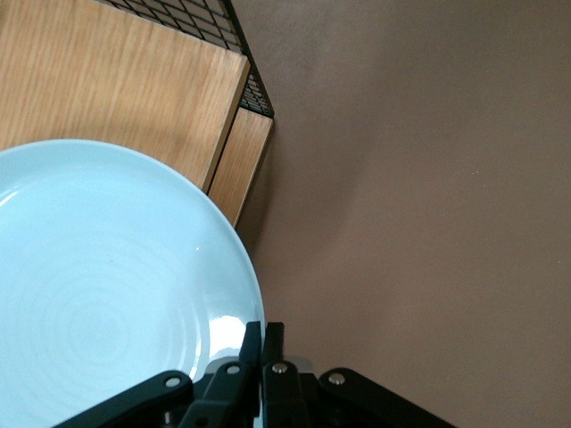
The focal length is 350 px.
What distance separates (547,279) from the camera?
1.049 feet

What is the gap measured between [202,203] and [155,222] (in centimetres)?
2.6

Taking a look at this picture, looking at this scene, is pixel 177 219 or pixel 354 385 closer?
pixel 354 385

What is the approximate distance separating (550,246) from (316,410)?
317 millimetres

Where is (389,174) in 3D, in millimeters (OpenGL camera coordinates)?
(93, 38, -316)

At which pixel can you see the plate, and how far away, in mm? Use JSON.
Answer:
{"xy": [98, 294], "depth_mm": 170}

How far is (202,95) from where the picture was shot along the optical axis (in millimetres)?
158

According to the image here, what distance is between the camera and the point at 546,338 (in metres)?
0.33

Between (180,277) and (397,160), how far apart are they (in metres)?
0.23

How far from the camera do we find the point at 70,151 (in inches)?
6.01

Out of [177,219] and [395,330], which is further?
[395,330]

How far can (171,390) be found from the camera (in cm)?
10.5

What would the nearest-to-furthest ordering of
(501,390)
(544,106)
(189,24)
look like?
1. (189,24)
2. (544,106)
3. (501,390)

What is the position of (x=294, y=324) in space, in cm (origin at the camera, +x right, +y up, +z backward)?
(0.7, -10.5, -33.4)

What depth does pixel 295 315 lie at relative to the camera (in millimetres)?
334

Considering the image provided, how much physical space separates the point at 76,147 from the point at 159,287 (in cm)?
7.4

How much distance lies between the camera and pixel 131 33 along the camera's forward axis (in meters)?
0.16

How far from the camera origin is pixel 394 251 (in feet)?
1.06
